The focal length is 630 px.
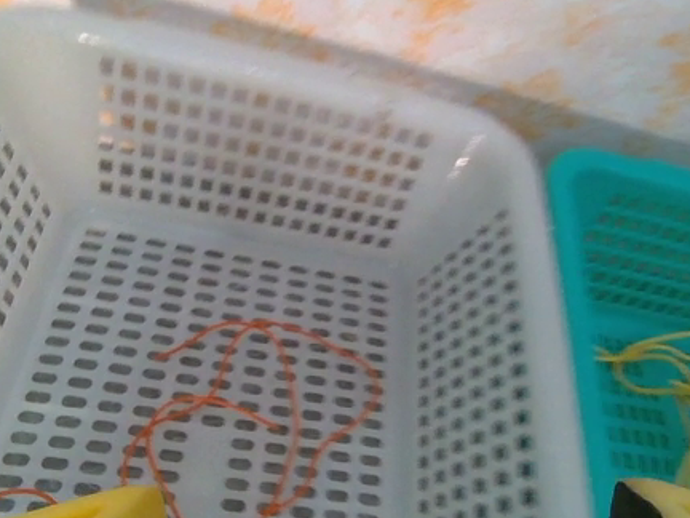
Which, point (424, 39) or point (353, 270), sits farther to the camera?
point (353, 270)

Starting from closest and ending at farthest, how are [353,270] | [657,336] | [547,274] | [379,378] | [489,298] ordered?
1. [547,274]
2. [489,298]
3. [379,378]
4. [353,270]
5. [657,336]

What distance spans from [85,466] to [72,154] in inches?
6.04

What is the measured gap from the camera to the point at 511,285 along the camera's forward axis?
0.28m

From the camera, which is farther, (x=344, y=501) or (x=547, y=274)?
(x=344, y=501)

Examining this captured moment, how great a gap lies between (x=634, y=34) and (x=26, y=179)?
11.87 inches

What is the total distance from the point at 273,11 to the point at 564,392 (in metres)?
0.22

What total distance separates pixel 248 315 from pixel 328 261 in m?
0.06

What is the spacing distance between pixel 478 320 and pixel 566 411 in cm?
7.0

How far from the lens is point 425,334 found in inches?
13.17

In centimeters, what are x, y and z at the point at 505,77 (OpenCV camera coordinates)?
(8.5, -9.5, 33.0)

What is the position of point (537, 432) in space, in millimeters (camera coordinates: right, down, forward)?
(73, 66, 233)

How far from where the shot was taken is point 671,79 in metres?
0.32

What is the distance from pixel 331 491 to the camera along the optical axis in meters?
0.30

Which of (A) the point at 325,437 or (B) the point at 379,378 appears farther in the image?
(B) the point at 379,378

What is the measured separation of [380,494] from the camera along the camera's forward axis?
29.9 cm

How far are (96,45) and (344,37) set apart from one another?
0.382 ft

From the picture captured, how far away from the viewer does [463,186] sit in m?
0.33

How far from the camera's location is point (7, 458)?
0.892 ft

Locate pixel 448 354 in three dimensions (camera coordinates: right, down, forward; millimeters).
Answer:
(52, 47, 310)

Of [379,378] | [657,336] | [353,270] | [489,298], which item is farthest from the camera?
[657,336]

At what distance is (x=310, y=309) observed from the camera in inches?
13.68

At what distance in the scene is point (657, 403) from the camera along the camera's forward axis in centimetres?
37.0
